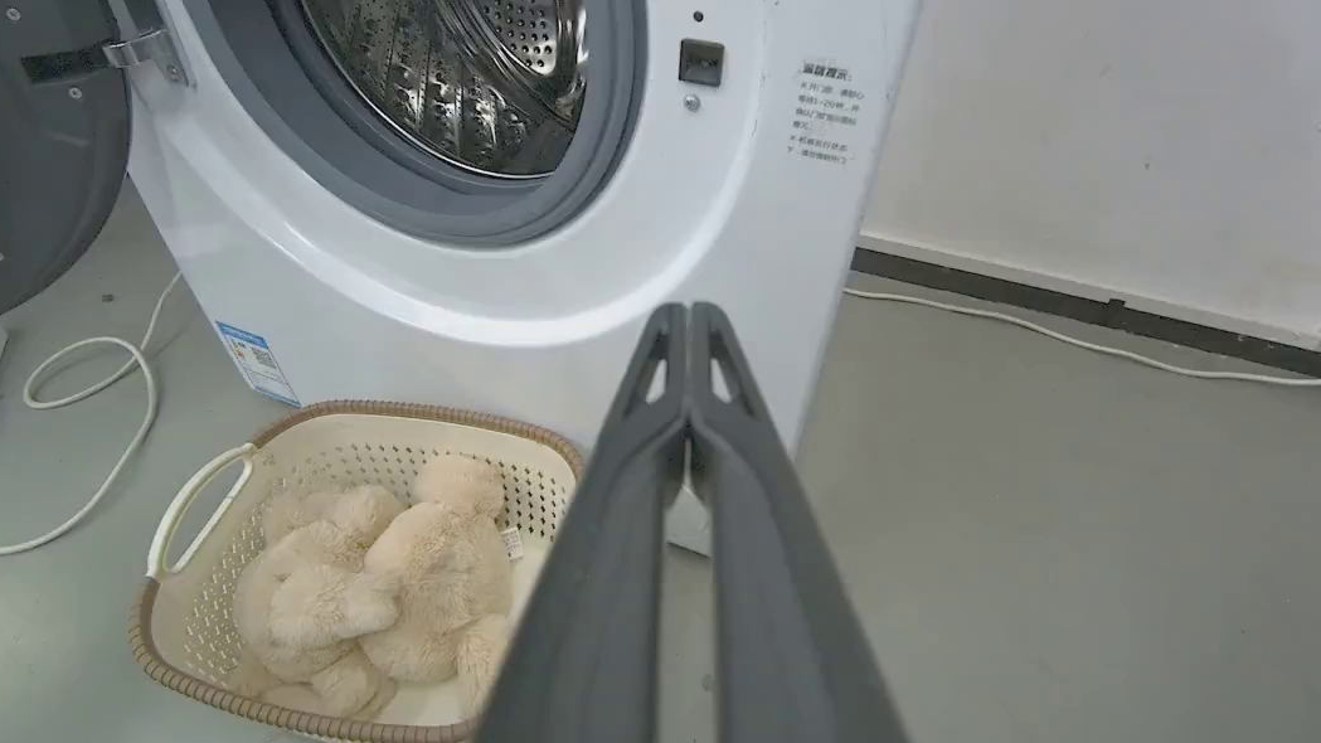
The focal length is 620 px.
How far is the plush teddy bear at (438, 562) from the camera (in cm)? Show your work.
Actual size ≈ 17.7 cm
Edge pixels: (433, 681), (443, 455)
Size in the image = √((443 - 433)² + (681 - 455)²) = 226 px
Distance from the camera = focal length · actual size / size in the image = 620 · 17.7 / 226 = 48.6 cm
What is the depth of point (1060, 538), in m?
0.63
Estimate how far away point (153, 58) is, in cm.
43.2
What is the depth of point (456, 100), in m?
0.60
